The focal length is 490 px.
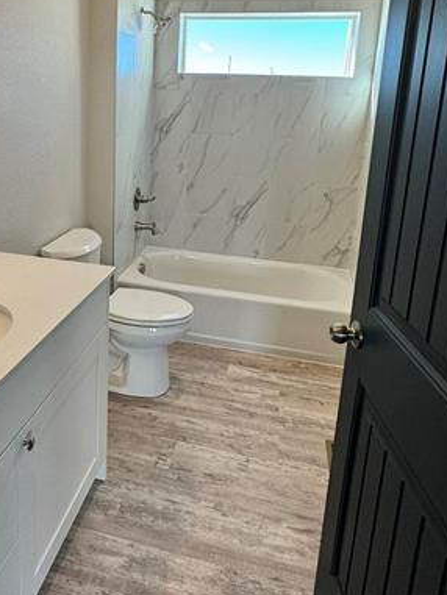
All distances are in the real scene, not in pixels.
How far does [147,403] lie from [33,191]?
1.17 m

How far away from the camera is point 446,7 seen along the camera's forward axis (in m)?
0.85

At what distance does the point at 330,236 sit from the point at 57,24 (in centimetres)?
221

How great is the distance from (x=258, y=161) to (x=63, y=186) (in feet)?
4.85

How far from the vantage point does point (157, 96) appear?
322 centimetres

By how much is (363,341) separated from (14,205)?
141 centimetres

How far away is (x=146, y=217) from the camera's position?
3.47 meters

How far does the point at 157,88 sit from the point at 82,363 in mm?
2345

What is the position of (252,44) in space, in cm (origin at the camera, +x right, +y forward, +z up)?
(20, 306, 170)

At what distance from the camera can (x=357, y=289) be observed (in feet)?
4.41

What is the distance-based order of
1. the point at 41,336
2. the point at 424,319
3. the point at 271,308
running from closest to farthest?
the point at 424,319, the point at 41,336, the point at 271,308

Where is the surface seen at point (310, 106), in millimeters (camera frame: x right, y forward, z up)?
(560, 3122, 1266)

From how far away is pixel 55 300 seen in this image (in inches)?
54.9

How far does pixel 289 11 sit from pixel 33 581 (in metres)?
3.10

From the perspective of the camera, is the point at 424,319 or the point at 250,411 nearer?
the point at 424,319

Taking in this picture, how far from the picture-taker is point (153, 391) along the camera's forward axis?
8.36ft

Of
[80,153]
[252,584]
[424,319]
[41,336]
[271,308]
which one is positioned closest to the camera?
[424,319]

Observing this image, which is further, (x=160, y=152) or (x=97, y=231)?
(x=160, y=152)

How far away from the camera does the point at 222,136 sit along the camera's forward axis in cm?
326

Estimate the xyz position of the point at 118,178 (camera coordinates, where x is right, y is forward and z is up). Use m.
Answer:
(-0.61, 2.67, 0.69)

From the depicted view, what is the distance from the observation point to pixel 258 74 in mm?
3097

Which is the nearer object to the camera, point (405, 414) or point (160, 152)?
point (405, 414)

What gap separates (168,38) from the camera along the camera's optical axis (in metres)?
3.06
